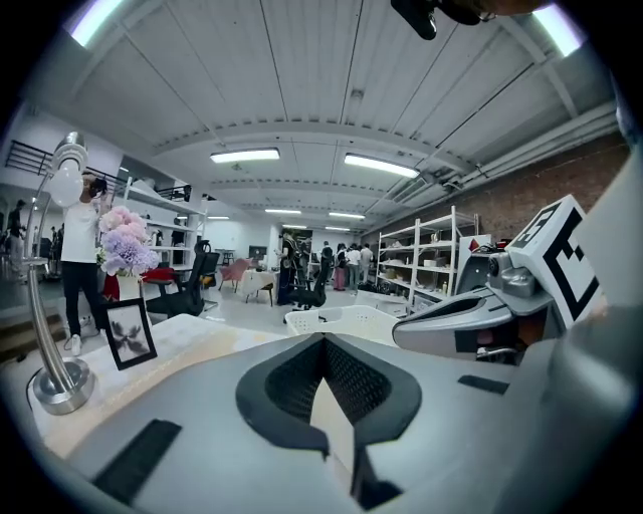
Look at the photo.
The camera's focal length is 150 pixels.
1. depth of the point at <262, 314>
Its depth is about 242.6 centimetres.
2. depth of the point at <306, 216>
Its depth is about 472.0 centimetres.
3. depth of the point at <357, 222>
Its depth is about 479.9 centimetres.
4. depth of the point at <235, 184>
Its depth is about 353.0 centimetres.
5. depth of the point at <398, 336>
Its depth is about 12.8 centimetres.
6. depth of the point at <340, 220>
Its depth is about 479.3 centimetres.
